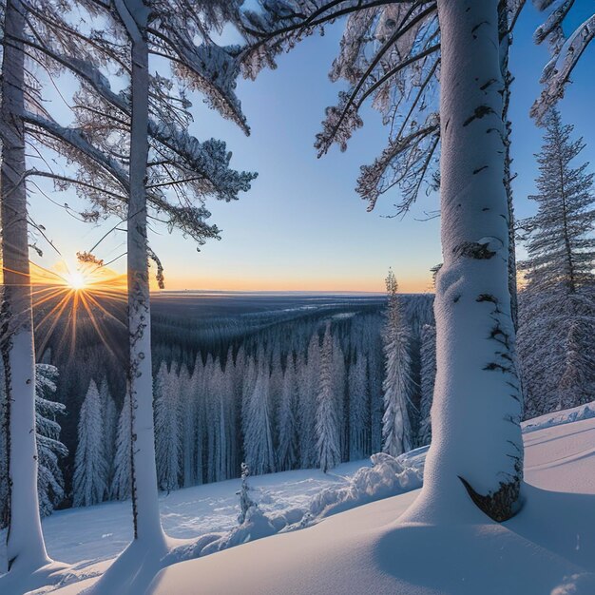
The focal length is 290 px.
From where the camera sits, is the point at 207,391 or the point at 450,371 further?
the point at 207,391

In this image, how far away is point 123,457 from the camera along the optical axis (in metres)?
26.7

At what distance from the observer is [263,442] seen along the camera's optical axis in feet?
109

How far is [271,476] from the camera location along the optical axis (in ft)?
98.3

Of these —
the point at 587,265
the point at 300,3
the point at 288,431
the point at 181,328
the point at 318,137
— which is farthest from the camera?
the point at 181,328

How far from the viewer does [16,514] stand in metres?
4.65

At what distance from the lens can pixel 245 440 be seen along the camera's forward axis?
34281 millimetres

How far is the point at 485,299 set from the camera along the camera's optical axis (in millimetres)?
1937

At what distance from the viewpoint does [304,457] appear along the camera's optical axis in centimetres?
3312

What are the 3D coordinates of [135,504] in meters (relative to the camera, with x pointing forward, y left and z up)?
(4.03, 2.22, -2.83)

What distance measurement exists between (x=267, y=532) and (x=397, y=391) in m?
19.8

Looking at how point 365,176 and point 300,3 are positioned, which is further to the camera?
point 365,176

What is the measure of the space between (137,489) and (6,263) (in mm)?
4215

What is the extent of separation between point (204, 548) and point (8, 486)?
4167 millimetres

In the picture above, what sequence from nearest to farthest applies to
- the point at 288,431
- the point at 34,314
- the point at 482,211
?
the point at 482,211
the point at 34,314
the point at 288,431

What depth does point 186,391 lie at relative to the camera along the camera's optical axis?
35.3 metres

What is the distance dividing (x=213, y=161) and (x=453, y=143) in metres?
3.59

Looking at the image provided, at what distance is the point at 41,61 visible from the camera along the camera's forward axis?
5070 mm

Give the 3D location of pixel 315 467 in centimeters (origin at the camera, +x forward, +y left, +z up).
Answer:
(3097, -185, -1789)

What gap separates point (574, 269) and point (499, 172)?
15.2m

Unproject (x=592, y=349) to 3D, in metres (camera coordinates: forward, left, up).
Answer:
(11.72, -11.78, -2.07)

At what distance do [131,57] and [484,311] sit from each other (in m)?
5.67
